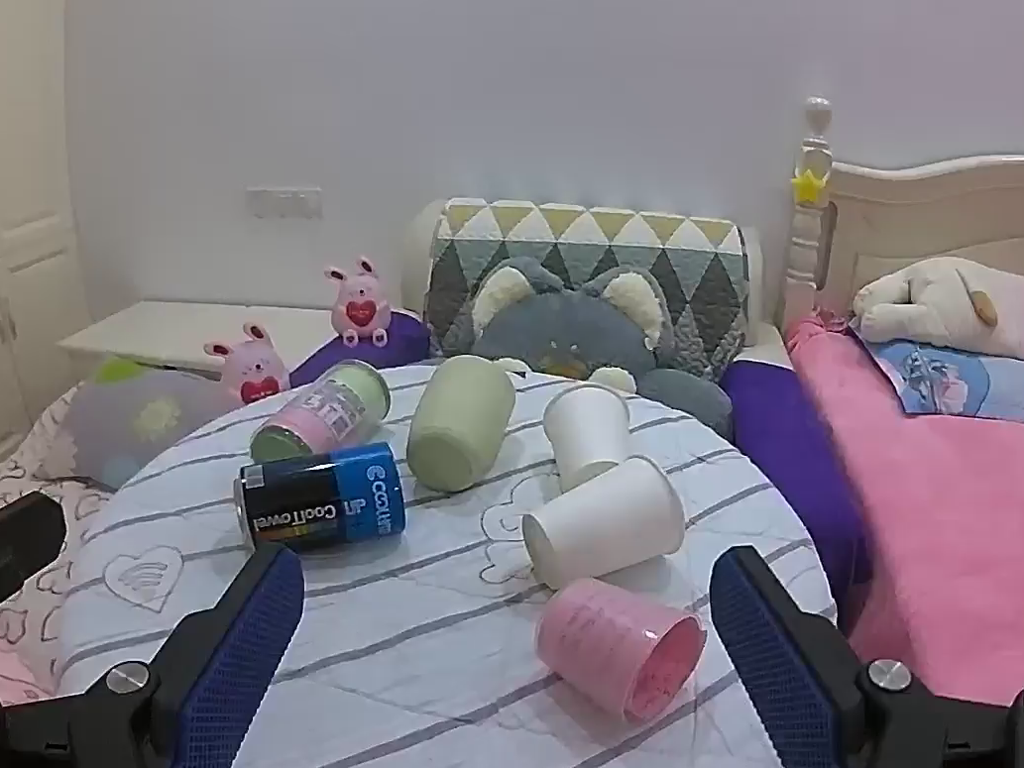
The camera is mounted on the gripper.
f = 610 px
the green cup at pixel <467, 404> aperture needed = 3 inches.
farther from viewpoint the pink cup at pixel <622, 646> vs the green cup at pixel <467, 404> = The green cup.
real distance the pink cup at pixel <622, 646> to the green cup at pixel <467, 404> = 10 inches.
the blue-black can at pixel <307, 502> camera range = 15 inches.
